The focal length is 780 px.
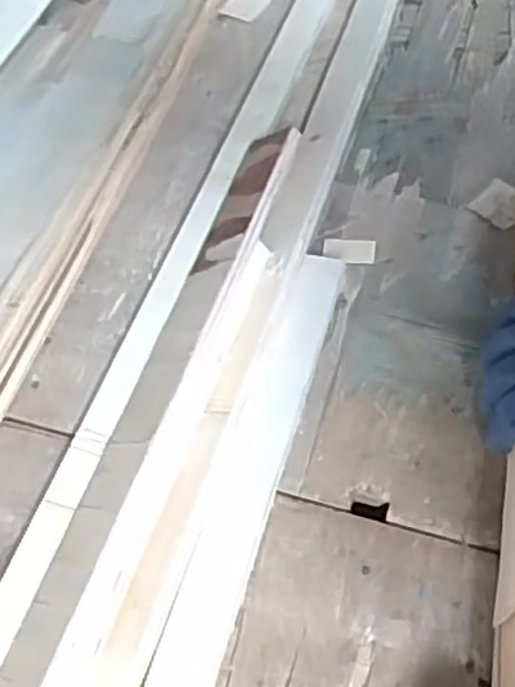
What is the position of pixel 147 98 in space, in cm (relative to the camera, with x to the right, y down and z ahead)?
(-9.2, -20.6, 66.7)

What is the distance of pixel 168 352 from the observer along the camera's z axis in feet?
1.74

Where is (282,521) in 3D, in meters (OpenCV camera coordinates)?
(0.016, 0.115, 0.496)

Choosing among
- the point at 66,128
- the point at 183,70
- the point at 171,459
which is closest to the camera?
the point at 171,459

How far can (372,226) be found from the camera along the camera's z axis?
61.3cm

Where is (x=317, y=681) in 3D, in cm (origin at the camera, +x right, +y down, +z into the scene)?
(3.5, 19.6, 44.3)

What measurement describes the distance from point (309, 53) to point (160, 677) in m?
0.54

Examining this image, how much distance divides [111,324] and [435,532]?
28.2cm

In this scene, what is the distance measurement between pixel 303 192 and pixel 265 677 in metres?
0.35

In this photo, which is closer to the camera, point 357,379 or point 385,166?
point 357,379

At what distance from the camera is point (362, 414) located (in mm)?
528

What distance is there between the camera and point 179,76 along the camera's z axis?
70.1 cm

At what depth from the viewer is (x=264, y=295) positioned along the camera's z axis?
0.56 meters

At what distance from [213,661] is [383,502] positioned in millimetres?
144

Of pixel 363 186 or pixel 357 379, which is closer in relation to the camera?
pixel 357 379

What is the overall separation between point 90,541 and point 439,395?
249 mm

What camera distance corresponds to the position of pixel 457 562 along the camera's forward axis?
469 millimetres

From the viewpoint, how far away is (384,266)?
592 millimetres

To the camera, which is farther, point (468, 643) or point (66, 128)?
point (66, 128)

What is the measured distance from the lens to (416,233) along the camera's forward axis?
607 millimetres

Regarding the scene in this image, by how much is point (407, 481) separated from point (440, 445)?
3.4 cm

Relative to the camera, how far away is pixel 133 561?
1.492 feet

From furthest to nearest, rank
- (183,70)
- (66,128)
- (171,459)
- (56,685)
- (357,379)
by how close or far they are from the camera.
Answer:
1. (183,70)
2. (66,128)
3. (357,379)
4. (171,459)
5. (56,685)
